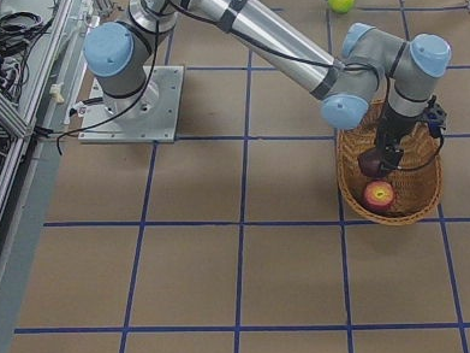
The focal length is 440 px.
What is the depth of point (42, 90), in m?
2.122
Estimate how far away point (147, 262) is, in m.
1.016
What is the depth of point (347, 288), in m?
0.982
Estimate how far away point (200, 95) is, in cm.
125.2
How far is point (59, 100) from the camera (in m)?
2.242
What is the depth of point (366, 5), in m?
1.428
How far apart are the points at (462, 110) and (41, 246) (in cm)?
112.1
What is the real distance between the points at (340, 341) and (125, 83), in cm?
77.7
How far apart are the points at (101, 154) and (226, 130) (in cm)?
32.8
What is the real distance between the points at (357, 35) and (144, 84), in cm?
58.0
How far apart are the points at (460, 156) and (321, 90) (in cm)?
54.9
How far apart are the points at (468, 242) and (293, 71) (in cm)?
59.6
